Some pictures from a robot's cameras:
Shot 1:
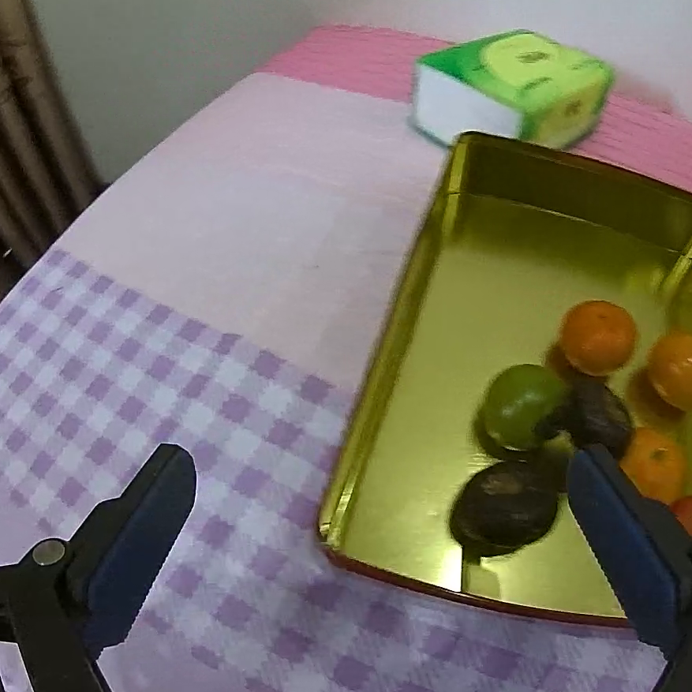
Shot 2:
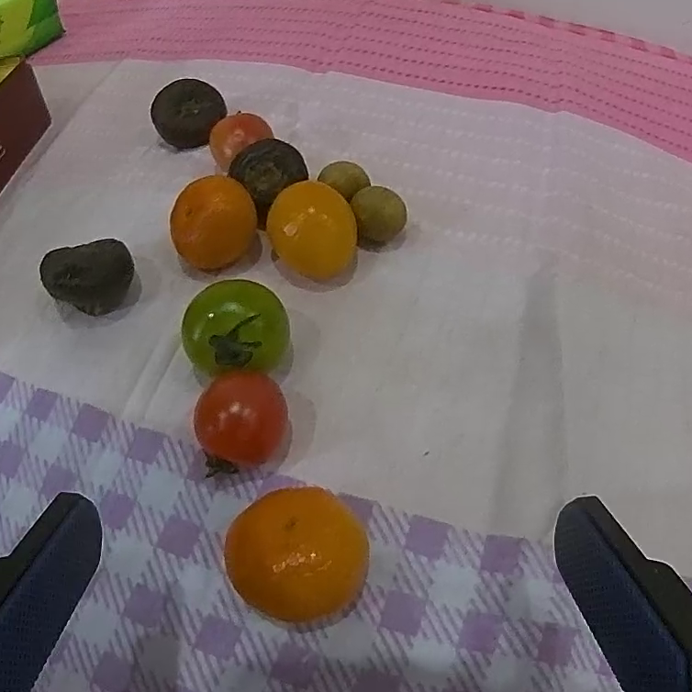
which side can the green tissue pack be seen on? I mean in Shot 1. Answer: right
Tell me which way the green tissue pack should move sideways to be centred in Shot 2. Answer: right
